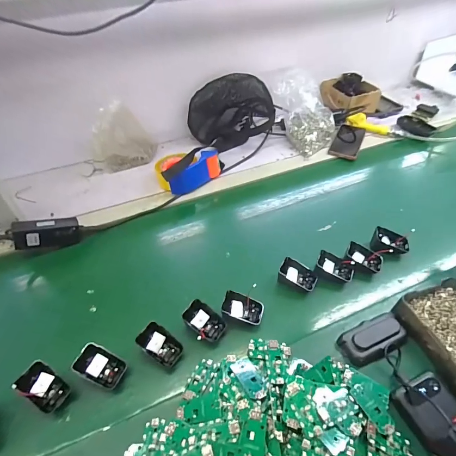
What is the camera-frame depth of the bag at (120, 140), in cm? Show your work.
Edges: (116, 100), (116, 172)
Physical size parallel to the image plane ≈ 18.6 cm
Size in the image = 172 - 100 = 72 px
Focal length ≈ 300 px
Distance from the camera = focal length × physical size / size in the image = 300 × 18.6 / 72 = 77.5 cm
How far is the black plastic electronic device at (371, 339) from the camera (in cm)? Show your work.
Edges: (343, 356), (401, 324)
Physical size parallel to the image plane ≈ 10.3 cm
Size in the image = √((401 - 343)² + (356 - 324)²) = 66 px
Distance from the camera = focal length × physical size / size in the image = 300 × 10.3 / 66 = 46.8 cm
